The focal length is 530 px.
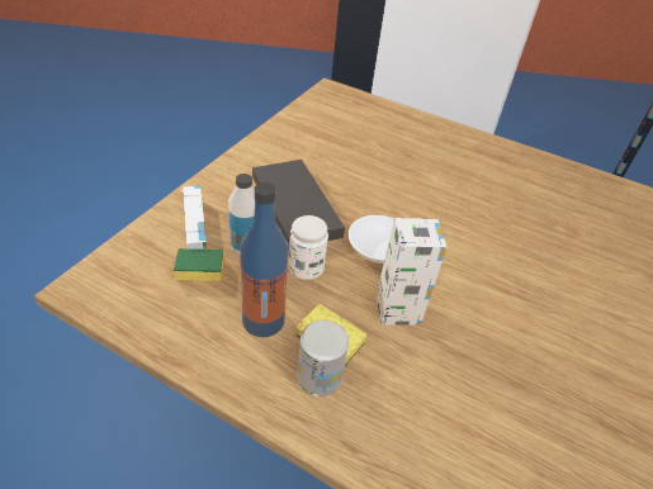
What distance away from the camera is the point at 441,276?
1069 mm

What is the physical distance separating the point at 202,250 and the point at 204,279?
59 millimetres

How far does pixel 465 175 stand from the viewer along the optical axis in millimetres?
1332

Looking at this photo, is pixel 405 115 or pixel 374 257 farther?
pixel 405 115

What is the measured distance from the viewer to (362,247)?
3.621 ft

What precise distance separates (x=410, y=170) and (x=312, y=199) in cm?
30.7

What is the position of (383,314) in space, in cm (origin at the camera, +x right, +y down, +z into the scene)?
(10.2, 12.6, 94.8)

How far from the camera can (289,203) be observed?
1.15m

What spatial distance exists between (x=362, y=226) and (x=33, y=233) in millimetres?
1705

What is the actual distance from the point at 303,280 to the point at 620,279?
2.178 feet

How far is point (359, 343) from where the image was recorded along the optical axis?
0.91 meters

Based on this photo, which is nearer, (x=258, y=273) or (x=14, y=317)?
(x=258, y=273)

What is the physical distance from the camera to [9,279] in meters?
2.03

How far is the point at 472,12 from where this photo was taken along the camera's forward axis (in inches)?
71.41

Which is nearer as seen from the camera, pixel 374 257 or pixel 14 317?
pixel 374 257

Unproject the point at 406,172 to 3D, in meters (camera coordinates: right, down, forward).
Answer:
(0.201, -0.180, 1.317)

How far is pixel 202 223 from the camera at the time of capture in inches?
41.63

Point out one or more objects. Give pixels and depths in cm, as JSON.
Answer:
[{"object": "bottle", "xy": [264, 267], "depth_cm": 80.3}, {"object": "jar", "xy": [307, 247], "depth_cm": 96.3}, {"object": "box", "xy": [194, 218], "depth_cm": 106.6}]
